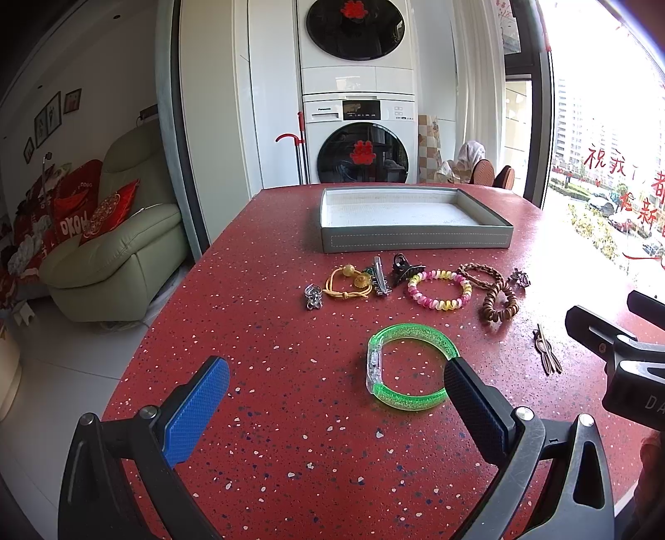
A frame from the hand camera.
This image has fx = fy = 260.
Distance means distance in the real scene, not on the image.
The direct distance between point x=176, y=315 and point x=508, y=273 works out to 41.0 centimeters.
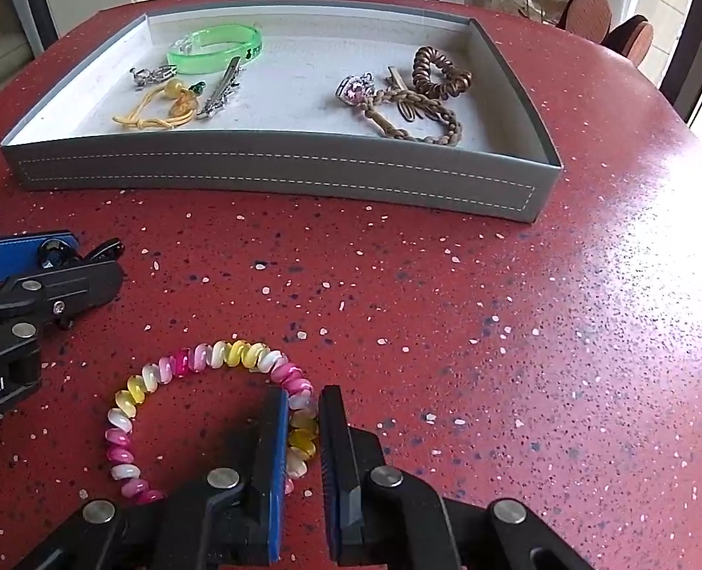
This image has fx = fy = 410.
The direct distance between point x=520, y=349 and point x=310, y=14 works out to 30.1 centimeters.
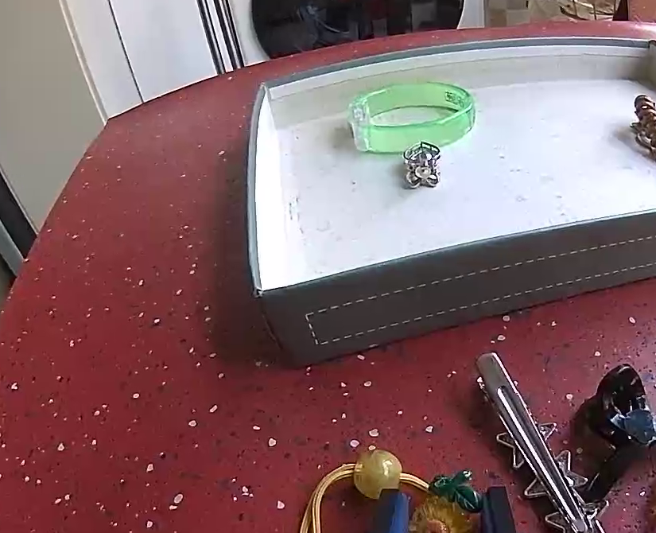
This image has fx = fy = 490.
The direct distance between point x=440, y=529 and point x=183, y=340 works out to 13.3 centimeters.
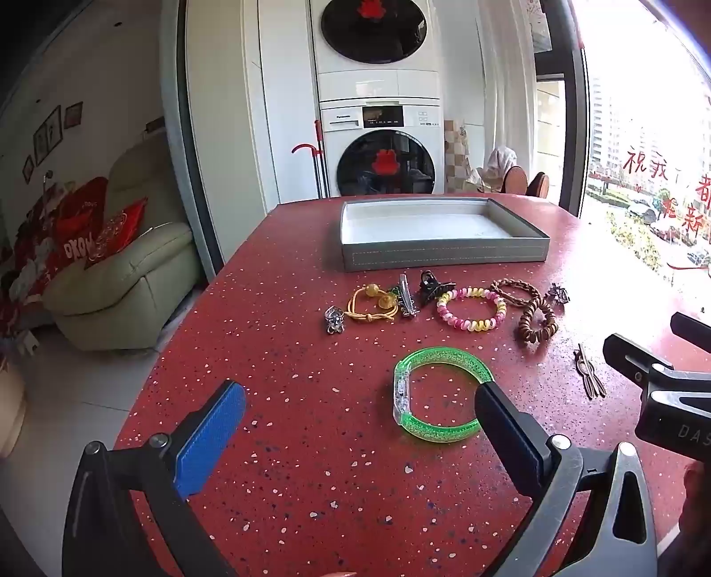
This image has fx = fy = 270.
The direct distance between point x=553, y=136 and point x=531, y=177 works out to 40.3 centimeters.
